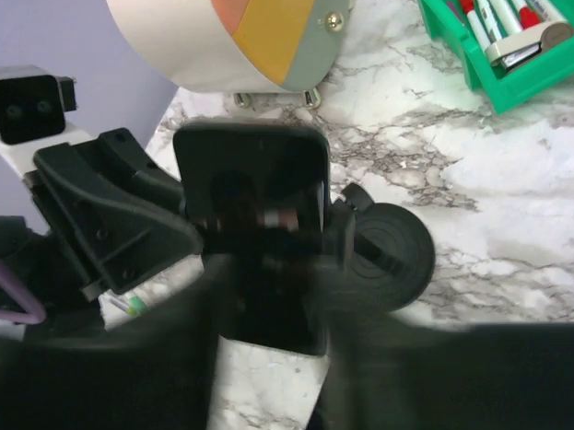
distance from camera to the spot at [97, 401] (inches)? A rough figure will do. 2 inches.
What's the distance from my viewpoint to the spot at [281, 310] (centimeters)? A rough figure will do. 18 centimeters.
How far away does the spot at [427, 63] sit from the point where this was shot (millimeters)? 413 millimeters.
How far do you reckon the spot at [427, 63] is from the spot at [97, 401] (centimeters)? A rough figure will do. 46 centimeters.
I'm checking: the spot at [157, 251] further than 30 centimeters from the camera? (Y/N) N.
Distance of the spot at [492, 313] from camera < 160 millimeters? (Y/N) N.
